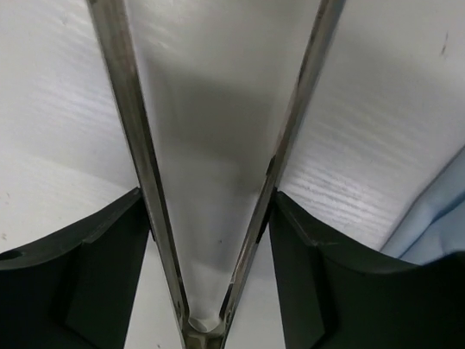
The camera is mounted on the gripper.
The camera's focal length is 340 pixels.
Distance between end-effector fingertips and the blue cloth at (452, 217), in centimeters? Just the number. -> 10.1
